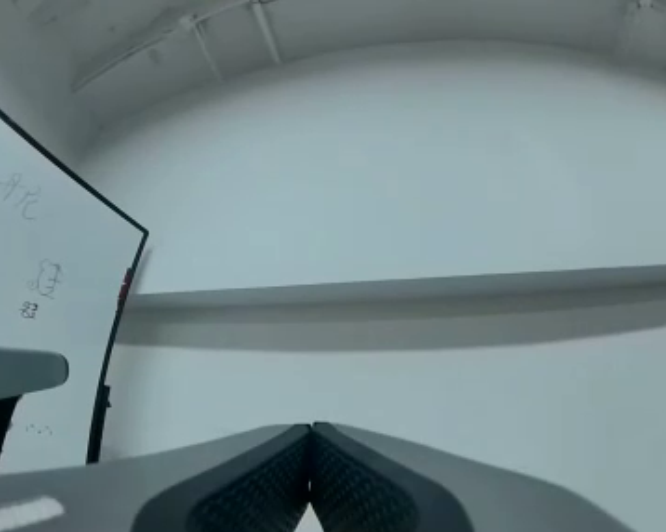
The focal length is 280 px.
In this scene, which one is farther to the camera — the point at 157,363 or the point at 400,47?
the point at 400,47

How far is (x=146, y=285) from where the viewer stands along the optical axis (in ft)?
2.80

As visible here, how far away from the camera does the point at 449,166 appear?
86.8cm

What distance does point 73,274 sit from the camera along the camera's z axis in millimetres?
613

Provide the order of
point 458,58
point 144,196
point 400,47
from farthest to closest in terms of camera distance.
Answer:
point 400,47 > point 458,58 > point 144,196

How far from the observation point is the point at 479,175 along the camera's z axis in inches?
32.65

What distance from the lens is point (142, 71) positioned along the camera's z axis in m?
1.52

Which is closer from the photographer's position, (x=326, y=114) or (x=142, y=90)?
(x=326, y=114)

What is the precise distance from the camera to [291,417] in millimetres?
723

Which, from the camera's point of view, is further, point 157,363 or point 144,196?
point 144,196

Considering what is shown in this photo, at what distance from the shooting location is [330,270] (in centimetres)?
75.2

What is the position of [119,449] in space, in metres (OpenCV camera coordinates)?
(-0.753, 0.649, 0.720)

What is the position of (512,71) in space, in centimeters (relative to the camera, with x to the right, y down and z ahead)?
(90.0, -97.2, 113.4)

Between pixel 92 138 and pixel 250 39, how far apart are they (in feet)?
5.04

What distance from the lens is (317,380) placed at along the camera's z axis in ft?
2.51

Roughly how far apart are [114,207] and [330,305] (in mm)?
796

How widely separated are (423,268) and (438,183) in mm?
309

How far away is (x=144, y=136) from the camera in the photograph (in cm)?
148.3

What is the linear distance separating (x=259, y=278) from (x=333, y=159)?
0.51 metres

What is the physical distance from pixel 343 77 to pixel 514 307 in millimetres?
1308

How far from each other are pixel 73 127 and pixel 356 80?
2157 millimetres

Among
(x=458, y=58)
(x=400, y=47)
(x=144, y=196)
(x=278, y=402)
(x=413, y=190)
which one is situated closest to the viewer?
(x=278, y=402)

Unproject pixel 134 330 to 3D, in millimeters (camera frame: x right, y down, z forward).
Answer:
(-801, 254, 963)
